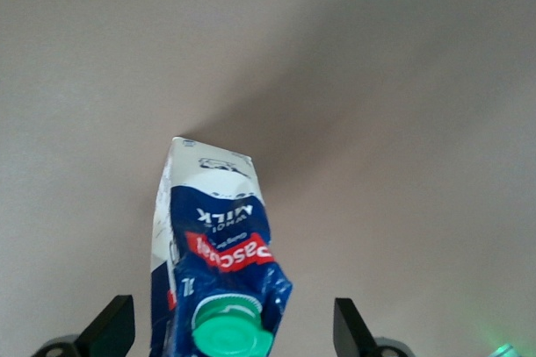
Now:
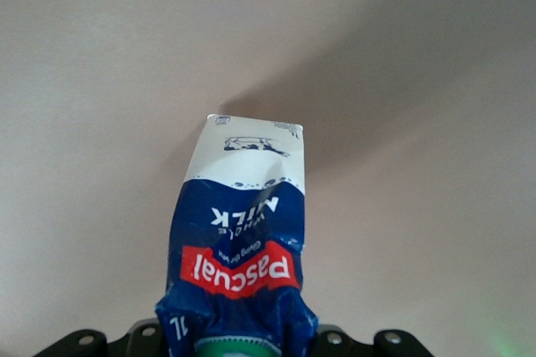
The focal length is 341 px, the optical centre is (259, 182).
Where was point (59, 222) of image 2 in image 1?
[43, 279]
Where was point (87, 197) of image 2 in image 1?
[68, 250]
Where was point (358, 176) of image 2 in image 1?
[319, 192]
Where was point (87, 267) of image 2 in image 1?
[75, 321]
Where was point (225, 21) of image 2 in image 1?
[175, 73]
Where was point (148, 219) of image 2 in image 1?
[129, 262]
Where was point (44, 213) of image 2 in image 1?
[27, 272]
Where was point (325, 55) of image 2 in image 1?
[268, 90]
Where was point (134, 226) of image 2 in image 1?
[118, 271]
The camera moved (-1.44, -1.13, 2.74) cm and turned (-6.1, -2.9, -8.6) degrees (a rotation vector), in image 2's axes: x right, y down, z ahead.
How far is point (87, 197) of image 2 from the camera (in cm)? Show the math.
Match in image 1: (68, 250)
Lens distortion: small
Corrected for the turn = (68, 250) rotated by (6.1, 2.9, 8.6) degrees = (87, 185)
Disparity in y = 185 - 197 = -12 px
Pixels from centre = 185 - 182 = 3 px
Depth = (focal length × move down - pixels from centre × move ahead) / disparity = (341 × (-1.13) - 3 × 2.74) / (-12) = (-385.33 - 8.22) / (-12) = -393.55 / (-12) = 32.8 cm
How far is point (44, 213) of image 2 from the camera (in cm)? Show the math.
Match in image 1: (27, 272)
Lens distortion: small
Corrected for the turn = (27, 272) rotated by (6.1, 2.9, 8.6) degrees = (47, 200)
Disparity in y = 200 - 213 = -13 px
Pixels from centre = 200 - 182 = 18 px
Depth = (focal length × move down - pixels from centre × move ahead) / disparity = (341 × (-1.13) - 18 × 2.74) / (-13) = (-385.33 - 49.32) / (-13) = -434.65 / (-13) = 33.4 cm
